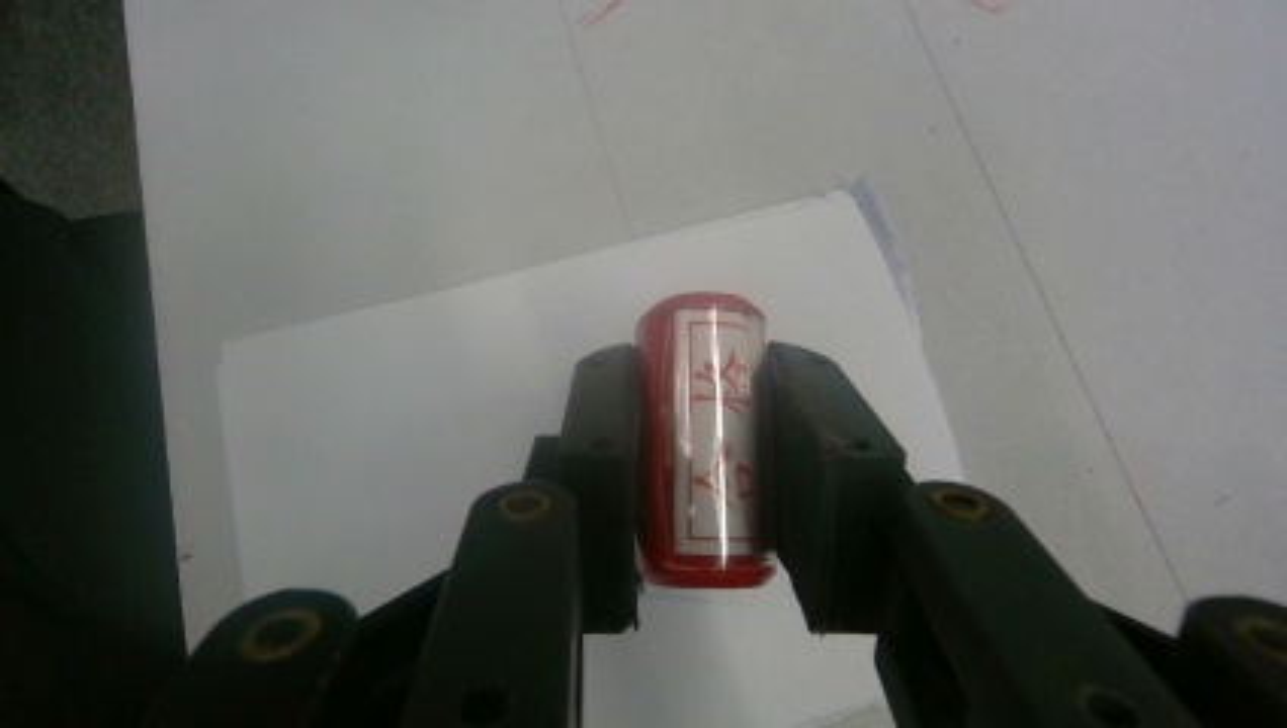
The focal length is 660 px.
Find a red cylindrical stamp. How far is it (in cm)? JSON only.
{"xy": [699, 335], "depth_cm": 9.4}
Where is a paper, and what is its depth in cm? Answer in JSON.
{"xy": [390, 401], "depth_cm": 13.9}
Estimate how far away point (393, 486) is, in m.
0.135
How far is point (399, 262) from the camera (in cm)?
15.0
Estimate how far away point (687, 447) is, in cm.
9.0
